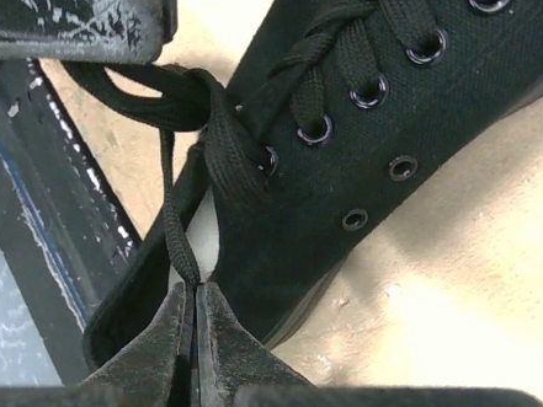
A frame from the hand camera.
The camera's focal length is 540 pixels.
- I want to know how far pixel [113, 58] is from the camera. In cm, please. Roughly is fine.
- roughly 11 cm
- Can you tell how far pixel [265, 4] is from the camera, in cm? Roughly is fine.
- roughly 21 cm
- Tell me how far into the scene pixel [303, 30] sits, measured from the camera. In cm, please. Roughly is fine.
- roughly 16 cm
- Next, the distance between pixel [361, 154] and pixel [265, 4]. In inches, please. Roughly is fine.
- roughly 4 in
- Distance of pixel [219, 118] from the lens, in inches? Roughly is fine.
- roughly 6 in
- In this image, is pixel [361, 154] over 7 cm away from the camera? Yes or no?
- yes
